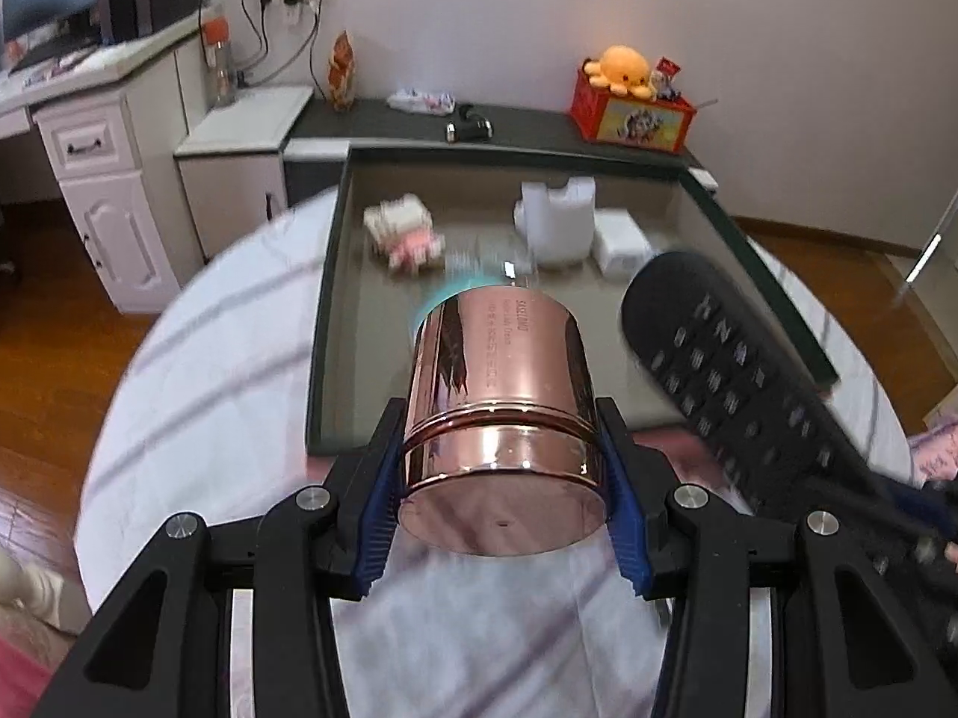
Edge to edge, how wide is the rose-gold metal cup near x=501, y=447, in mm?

40 mm wide.

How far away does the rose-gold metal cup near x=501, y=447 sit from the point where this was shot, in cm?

About 7.9 cm.

